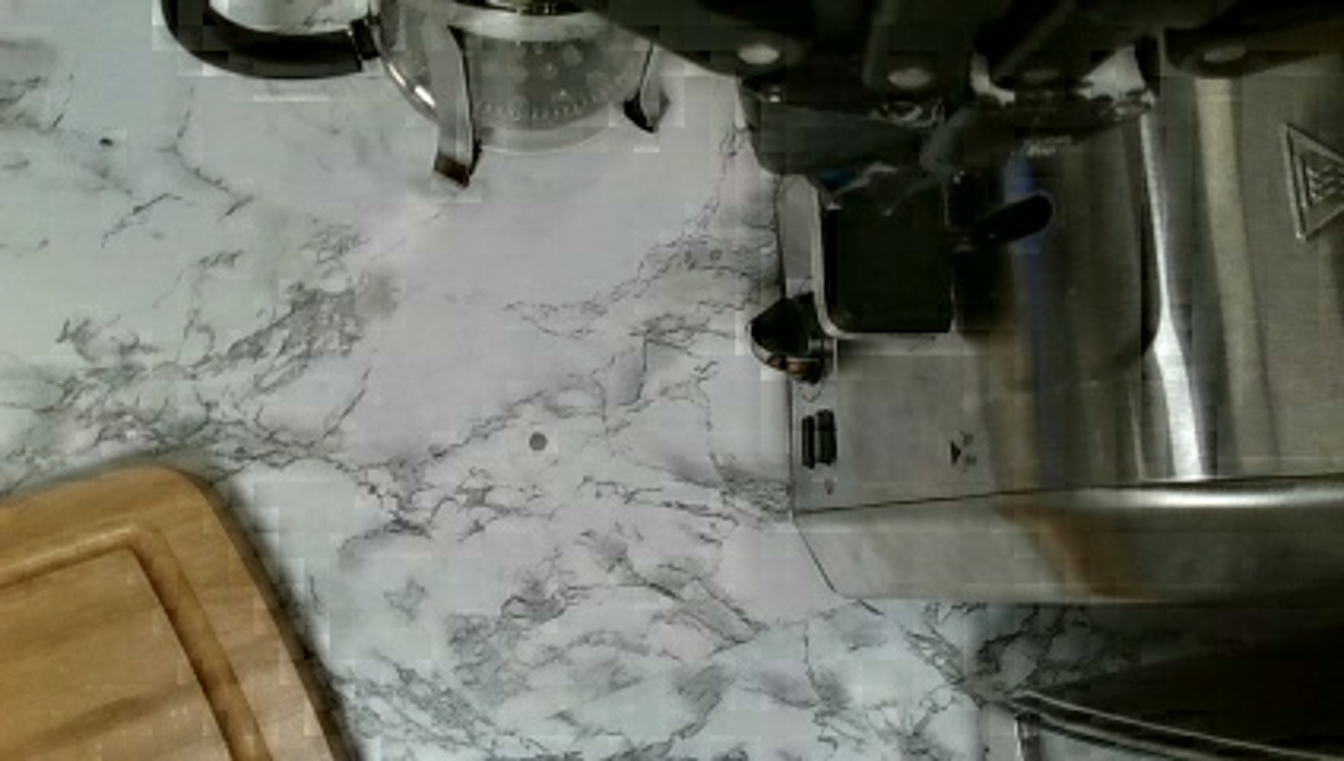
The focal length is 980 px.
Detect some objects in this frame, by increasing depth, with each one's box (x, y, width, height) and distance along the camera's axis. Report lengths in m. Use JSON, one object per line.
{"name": "glass coffee pot", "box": [162, 0, 500, 187], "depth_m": 0.279}
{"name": "wooden cutting board", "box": [0, 469, 346, 292], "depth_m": 0.285}

